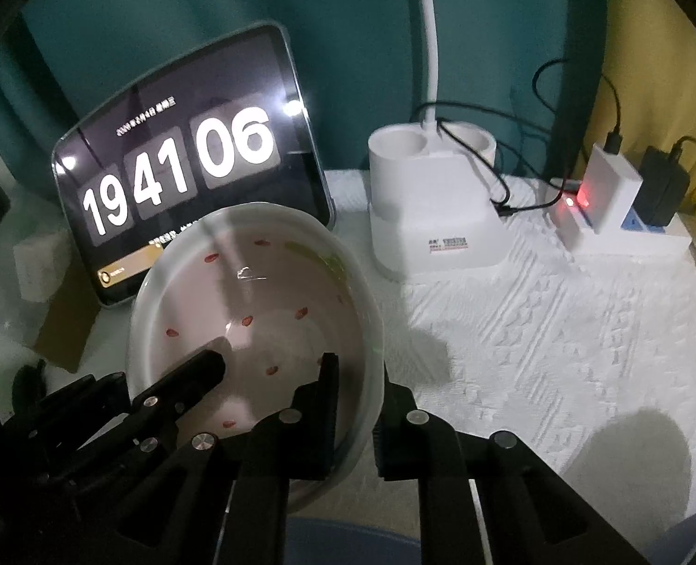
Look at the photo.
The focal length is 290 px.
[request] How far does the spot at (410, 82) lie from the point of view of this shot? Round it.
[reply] Roughly 0.17 m.
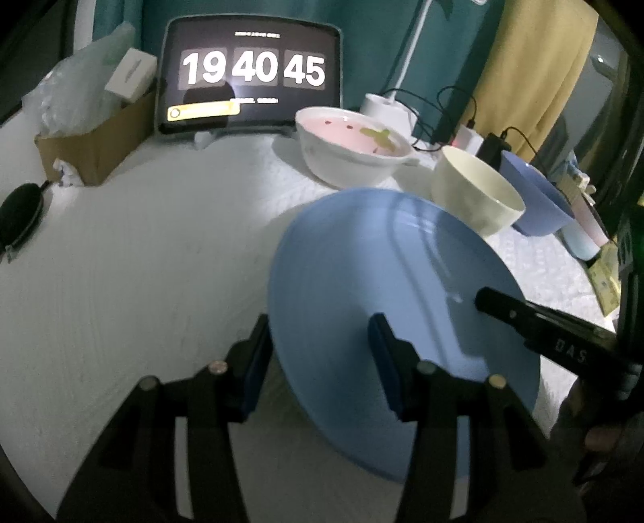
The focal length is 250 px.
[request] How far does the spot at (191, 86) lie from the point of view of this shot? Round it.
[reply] Roughly 0.21 m.
